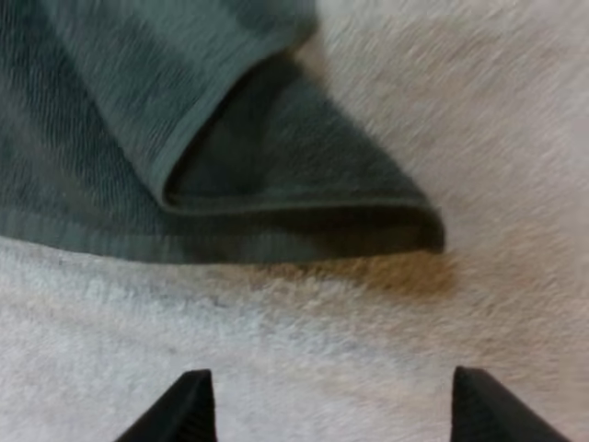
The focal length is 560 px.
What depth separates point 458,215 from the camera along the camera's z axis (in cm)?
26.6

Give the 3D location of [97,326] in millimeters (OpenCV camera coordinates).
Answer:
(-101, 48, 279)

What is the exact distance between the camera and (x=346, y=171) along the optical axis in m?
0.26

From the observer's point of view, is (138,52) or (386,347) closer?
(138,52)

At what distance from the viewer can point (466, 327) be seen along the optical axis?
0.28m

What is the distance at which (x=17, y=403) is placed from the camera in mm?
285

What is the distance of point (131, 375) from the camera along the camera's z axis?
11.18 inches

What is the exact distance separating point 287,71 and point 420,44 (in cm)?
5.9

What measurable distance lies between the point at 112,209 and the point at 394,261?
13.4 cm

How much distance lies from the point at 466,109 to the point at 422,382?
0.14 metres

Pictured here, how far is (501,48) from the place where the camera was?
0.816 ft

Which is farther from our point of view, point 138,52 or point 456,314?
point 456,314

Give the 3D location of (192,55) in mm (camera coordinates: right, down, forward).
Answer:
(-44, -71, 229)

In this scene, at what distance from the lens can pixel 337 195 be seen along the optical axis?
256 mm

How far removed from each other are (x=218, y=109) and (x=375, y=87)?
7.3 cm

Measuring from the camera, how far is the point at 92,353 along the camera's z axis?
28.2 cm

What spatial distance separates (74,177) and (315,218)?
4.20 inches

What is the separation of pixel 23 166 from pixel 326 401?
7.26 inches

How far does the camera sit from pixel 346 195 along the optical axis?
0.841 feet

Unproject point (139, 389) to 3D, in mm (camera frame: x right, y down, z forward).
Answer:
(-82, 81, 285)

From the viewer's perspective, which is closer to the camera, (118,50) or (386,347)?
(118,50)
